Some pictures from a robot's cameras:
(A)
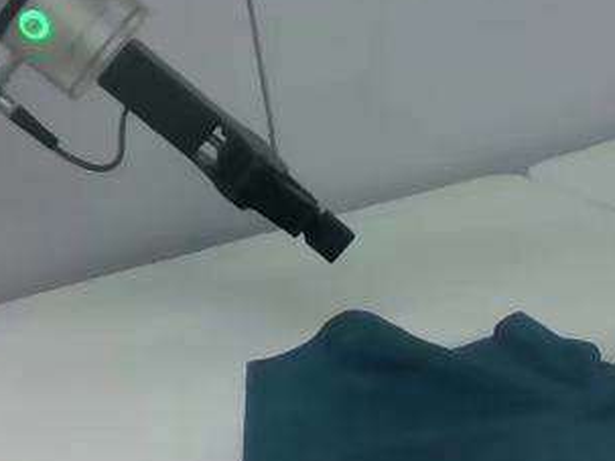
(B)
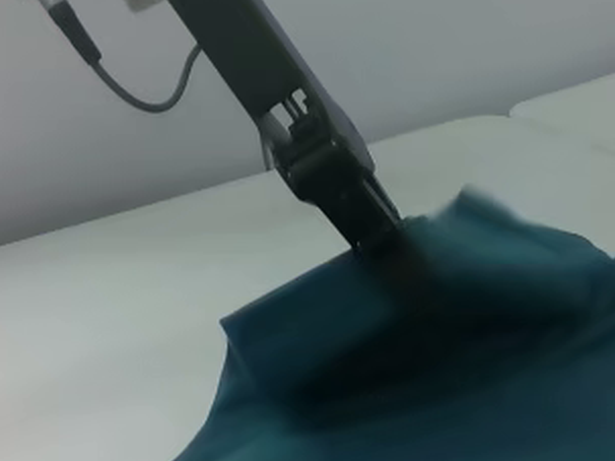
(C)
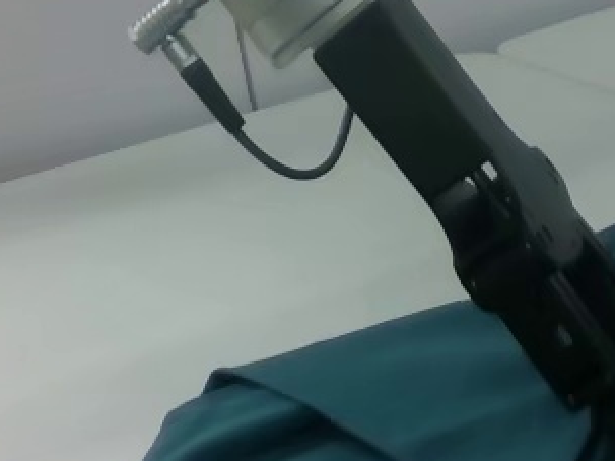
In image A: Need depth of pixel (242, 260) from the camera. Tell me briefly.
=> Looks like 33.0 in.
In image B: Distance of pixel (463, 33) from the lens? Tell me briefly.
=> Roughly 36.8 in from the viewpoint.
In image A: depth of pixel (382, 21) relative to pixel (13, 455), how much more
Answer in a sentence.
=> I'd say 11.3 in.
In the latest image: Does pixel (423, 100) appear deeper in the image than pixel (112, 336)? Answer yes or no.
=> no
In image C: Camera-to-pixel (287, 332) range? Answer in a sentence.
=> The camera is 21.9 in from pixel (287, 332).
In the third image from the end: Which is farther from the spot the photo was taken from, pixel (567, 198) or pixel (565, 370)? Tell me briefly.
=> Pixel (567, 198), by depth.
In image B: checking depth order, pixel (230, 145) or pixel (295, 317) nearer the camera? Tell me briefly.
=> Going with pixel (295, 317).
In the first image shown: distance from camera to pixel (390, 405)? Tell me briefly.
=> About 23.1 in.
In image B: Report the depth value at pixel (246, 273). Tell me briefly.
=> 27.9 in or so.
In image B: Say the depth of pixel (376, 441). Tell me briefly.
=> 19.3 in.
